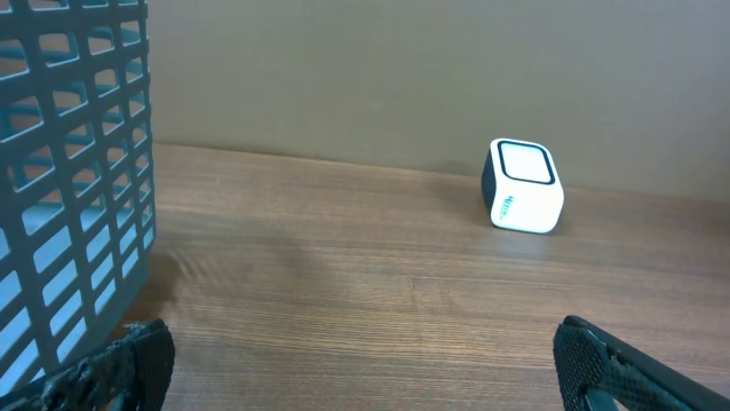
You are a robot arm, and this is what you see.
Query: So how far is the surface at <429, 161> from the surface at <681, 238>? (Unit: metres) Leave out the unit.
Result: 0.386
